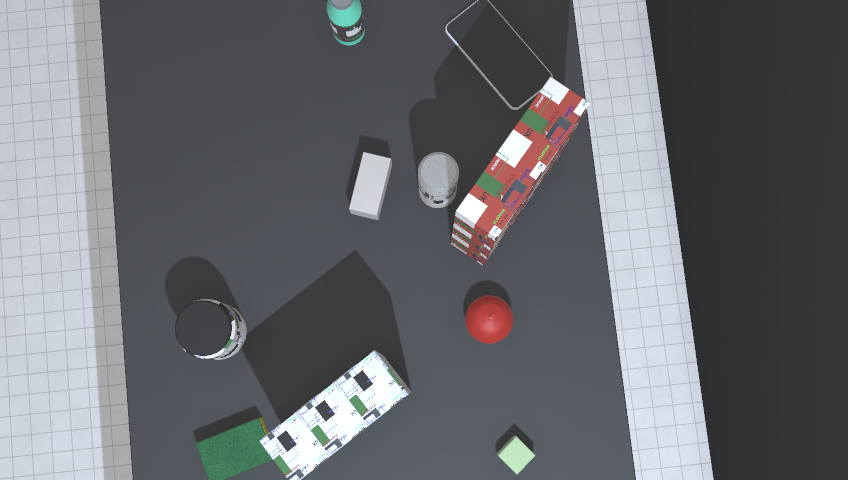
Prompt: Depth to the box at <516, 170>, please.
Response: I'd estimate 1.19 metres.

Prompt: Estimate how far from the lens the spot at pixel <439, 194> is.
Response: I'd say 1.37 metres.

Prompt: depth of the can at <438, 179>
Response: Depth: 1.35 metres.

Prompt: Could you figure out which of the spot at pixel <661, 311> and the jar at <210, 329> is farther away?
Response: It would be the spot at pixel <661, 311>.

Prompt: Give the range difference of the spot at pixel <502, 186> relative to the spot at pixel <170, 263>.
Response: Close to -0.28 metres.

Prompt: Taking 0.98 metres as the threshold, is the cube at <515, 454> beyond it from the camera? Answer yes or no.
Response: yes

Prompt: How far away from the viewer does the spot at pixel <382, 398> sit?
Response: 1.22 metres or so.

